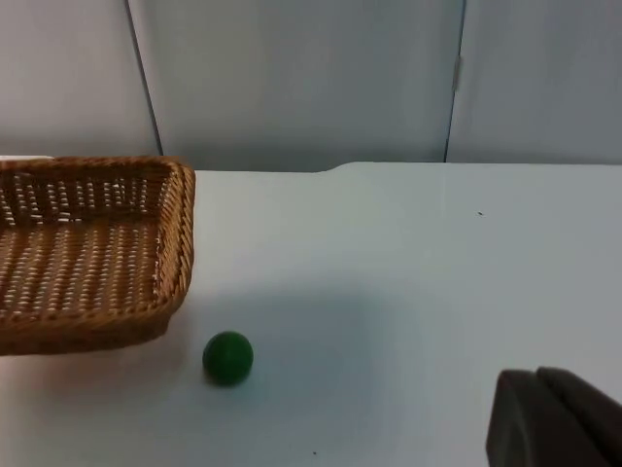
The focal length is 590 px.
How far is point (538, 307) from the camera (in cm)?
57.4
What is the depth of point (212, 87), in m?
0.795
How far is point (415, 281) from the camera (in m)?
0.610
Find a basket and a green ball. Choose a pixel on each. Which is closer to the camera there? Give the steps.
Basket: at (95, 231), depth ≈ 60.7 cm
Green ball: at (227, 354), depth ≈ 50.1 cm
Depths: 50.1 < 60.7
Answer: green ball
